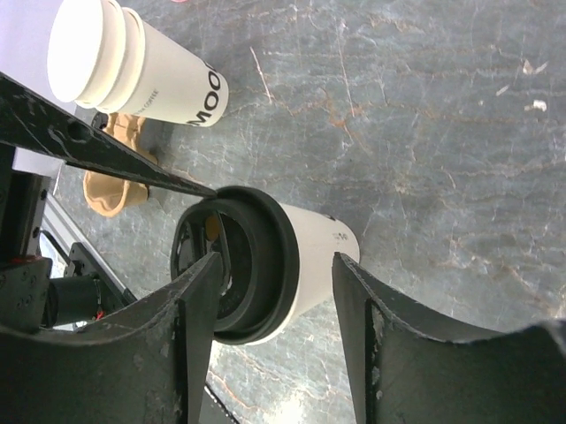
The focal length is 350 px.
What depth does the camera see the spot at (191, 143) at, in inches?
About 15.6 in.
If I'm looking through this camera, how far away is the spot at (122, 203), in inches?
About 15.3 in.
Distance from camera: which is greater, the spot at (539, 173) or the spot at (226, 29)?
The spot at (226, 29).
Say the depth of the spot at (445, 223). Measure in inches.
About 9.4 in.
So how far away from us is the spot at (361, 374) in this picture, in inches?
About 4.0 in.
